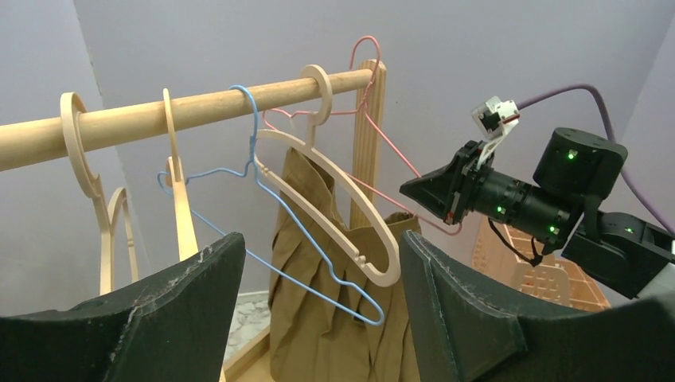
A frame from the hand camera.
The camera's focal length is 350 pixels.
Checking the spot at x=154, y=277 against the spot at x=125, y=55, the one with less depth is the spot at x=154, y=277.
The estimated distance from the spot at x=26, y=26 to the spot at x=454, y=318 is 26.6 in.
From where the picture was taken, the spot at x=485, y=74 is about 29.2 in away.
The real-world distance between the spot at x=381, y=178 and the spot at x=141, y=208 is approximately 21.5 in.
